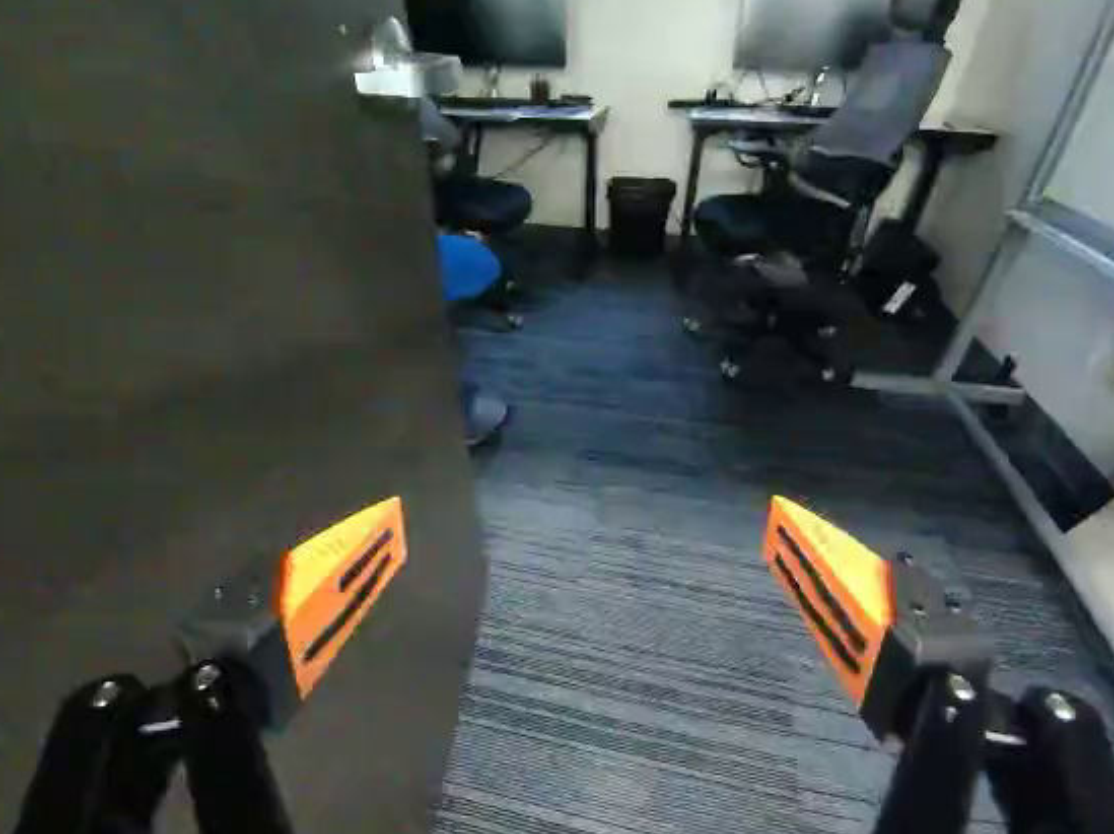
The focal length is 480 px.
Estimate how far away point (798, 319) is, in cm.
212.2
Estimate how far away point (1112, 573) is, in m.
1.035
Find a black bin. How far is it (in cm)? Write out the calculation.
Position in the image: (640, 199)
Edges: (642, 177), (642, 258)
Size in pixels = 258 - 177 = 81 px
Real size ~ 42.3 cm
Depth = focal length * real size / size in pixels = 480 * 42.3 / 81 = 250.7 cm
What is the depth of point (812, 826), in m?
0.774
